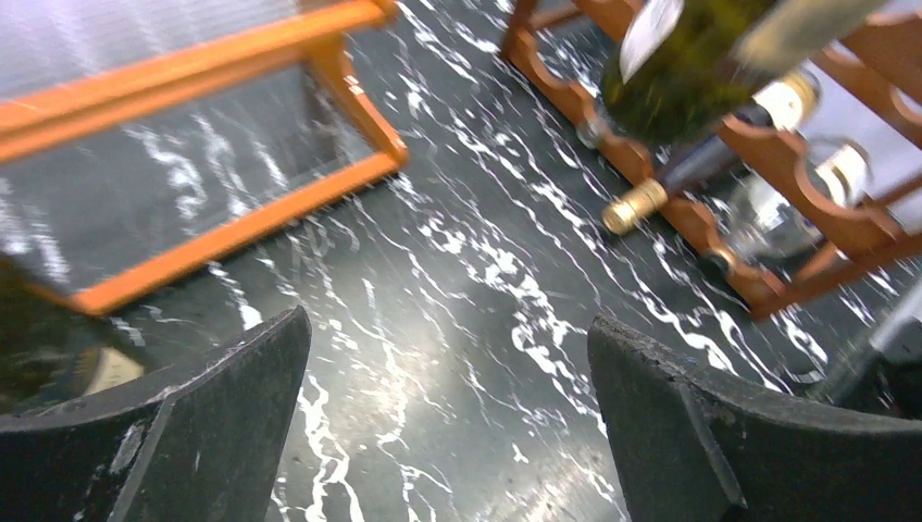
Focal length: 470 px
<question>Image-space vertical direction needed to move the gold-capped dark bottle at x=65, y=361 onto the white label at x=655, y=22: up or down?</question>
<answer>Up.</answer>
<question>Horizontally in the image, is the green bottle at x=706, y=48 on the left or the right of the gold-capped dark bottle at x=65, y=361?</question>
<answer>Right.</answer>
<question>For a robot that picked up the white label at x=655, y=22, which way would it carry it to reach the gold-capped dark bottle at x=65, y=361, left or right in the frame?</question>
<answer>Left.</answer>
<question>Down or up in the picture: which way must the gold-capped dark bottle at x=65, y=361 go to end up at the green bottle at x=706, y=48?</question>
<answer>Up.</answer>
